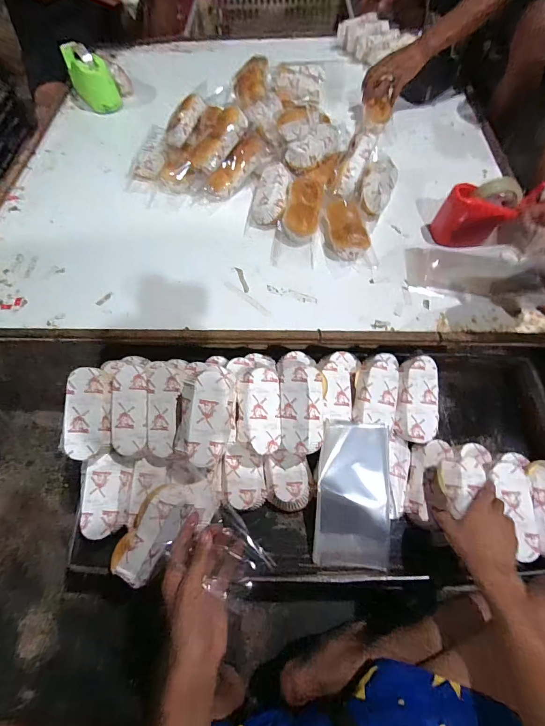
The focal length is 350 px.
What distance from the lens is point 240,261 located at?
0.717m

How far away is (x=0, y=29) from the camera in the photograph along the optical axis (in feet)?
5.232

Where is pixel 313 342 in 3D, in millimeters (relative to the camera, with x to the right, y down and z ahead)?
(74, -37, 634)

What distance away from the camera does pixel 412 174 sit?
878 mm

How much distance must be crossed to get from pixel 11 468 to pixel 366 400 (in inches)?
33.48

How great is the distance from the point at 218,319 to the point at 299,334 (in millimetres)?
155

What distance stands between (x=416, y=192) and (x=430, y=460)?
0.632 m

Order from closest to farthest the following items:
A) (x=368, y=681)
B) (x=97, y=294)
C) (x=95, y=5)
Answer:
(x=368, y=681) < (x=97, y=294) < (x=95, y=5)

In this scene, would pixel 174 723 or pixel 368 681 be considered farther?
pixel 368 681

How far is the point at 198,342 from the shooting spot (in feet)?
2.135

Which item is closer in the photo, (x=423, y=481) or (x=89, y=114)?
(x=423, y=481)

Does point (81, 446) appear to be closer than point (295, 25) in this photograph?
Yes

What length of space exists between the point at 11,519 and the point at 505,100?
1644mm

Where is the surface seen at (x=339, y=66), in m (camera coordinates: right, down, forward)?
(0.220, -0.974, 1.146)

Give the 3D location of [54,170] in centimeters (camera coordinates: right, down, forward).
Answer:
(-56.0, -49.3, 89.6)

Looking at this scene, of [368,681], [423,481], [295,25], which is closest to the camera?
[368,681]

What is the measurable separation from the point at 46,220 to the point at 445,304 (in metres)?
0.885

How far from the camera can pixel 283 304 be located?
66.9cm

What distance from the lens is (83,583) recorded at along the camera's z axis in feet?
2.425

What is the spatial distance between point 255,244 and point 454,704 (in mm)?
772

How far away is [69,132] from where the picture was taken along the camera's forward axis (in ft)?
3.212

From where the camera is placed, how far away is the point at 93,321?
666 millimetres

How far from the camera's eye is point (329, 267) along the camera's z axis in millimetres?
706
